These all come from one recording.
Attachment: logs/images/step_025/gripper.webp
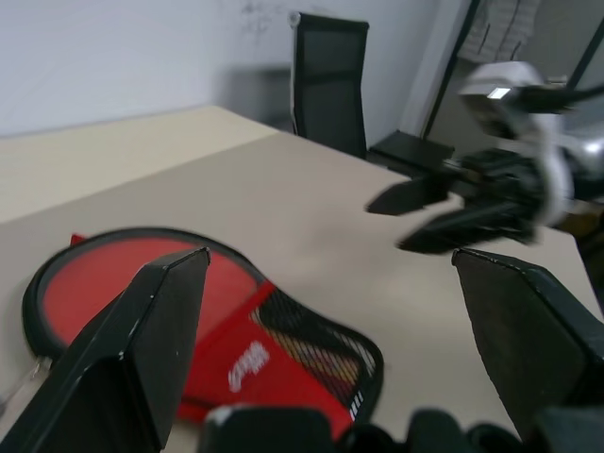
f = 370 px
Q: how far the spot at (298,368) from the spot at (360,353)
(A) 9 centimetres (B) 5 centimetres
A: B
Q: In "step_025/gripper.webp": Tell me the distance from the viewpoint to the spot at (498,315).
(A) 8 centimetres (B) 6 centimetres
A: A
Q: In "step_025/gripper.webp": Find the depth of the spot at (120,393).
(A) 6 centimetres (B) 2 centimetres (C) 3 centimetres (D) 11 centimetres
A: A
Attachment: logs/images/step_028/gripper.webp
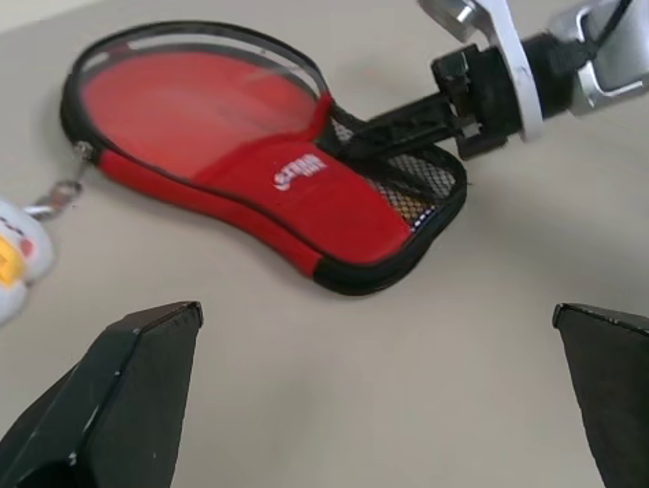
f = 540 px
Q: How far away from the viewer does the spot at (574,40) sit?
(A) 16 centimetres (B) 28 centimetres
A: B
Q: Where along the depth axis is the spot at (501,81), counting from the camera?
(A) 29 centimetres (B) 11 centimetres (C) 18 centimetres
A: A
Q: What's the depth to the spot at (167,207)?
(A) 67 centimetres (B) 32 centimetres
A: B
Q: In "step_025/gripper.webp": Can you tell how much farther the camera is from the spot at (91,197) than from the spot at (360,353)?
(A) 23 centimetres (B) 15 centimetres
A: B
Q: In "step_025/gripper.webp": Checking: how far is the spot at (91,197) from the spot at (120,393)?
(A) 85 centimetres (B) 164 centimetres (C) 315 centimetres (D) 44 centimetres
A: D
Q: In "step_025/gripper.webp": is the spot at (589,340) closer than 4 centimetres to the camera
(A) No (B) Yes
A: A
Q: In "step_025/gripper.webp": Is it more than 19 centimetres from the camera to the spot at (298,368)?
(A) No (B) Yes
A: B
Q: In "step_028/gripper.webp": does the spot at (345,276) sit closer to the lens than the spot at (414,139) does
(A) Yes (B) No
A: A
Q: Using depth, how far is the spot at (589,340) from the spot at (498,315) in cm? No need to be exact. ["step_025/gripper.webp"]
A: 2 centimetres
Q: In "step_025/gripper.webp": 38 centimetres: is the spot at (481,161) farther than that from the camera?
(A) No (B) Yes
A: A
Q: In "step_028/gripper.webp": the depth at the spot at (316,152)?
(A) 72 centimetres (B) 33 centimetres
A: B
